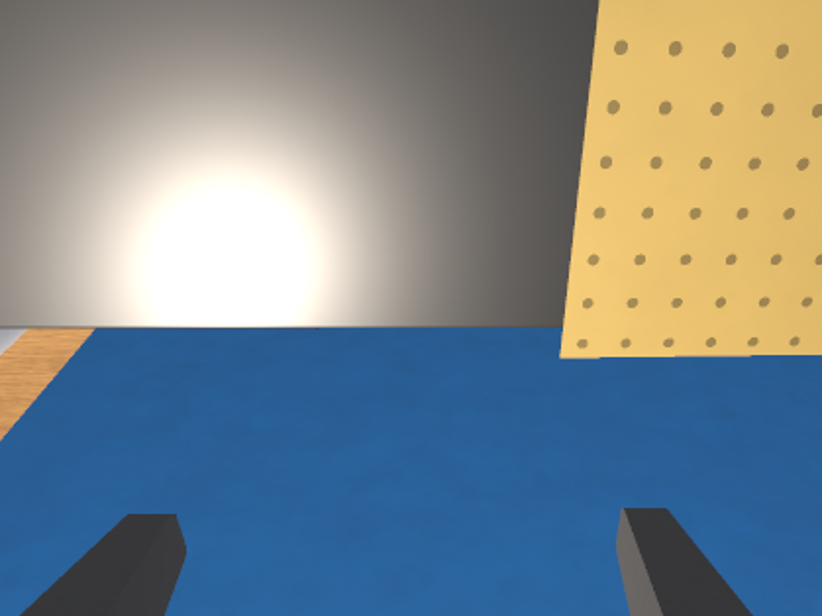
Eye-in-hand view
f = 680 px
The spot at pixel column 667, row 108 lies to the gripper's right.
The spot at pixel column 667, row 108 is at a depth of 34.8 cm.
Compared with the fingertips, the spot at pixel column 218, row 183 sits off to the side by 11.5 cm left.
